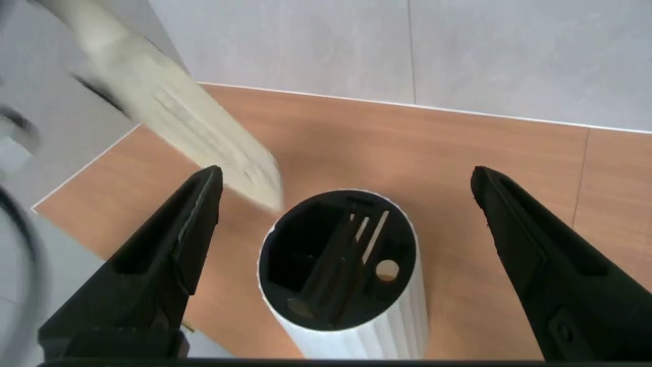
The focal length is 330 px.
Now determine: the point at x=639, y=135 or the point at x=465, y=283, which is farther from the camera?
A. the point at x=639, y=135 B. the point at x=465, y=283
Answer:
A
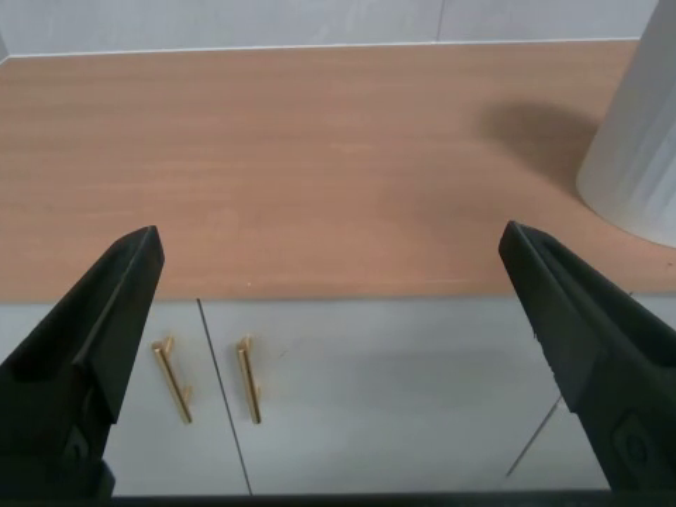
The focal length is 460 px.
Now determine: the point at x=552, y=193 or the point at x=454, y=409, which is farther from the camera?
A. the point at x=454, y=409 B. the point at x=552, y=193
Answer:
A
